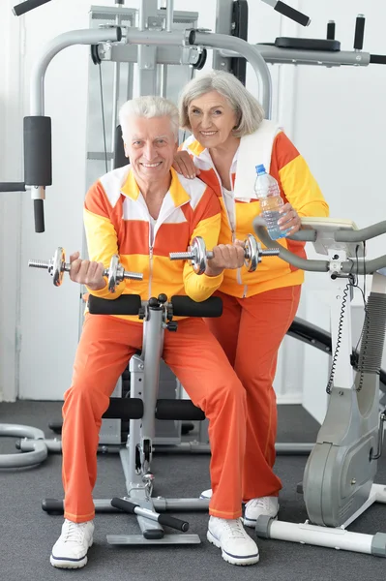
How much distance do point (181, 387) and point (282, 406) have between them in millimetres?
1370

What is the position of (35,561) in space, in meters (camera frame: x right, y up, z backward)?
(-0.48, -0.82, -4.40)

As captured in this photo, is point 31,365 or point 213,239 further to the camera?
point 31,365

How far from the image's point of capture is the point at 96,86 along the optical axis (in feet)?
19.6

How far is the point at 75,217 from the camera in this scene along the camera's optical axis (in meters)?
7.33

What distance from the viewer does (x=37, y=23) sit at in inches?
279

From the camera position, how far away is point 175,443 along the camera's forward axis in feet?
20.6

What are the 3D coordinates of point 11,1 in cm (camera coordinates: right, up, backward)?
(-88, 140, -705)

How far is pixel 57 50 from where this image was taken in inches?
188

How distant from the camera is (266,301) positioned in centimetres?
483

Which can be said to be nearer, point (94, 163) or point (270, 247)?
point (270, 247)

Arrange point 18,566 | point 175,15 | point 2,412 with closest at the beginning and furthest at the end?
point 18,566, point 175,15, point 2,412

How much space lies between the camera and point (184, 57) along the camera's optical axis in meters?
5.12

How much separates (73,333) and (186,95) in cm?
296

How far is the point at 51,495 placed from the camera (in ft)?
17.5

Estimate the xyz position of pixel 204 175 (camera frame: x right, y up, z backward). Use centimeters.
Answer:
(4, 38, -486)

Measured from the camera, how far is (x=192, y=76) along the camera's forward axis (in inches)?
236

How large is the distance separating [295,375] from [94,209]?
3.34 metres

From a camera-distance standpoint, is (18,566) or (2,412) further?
(2,412)

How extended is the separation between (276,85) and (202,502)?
292 centimetres

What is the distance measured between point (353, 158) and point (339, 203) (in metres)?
0.25

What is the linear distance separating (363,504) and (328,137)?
285 cm

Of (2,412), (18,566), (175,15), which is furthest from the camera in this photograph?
(2,412)
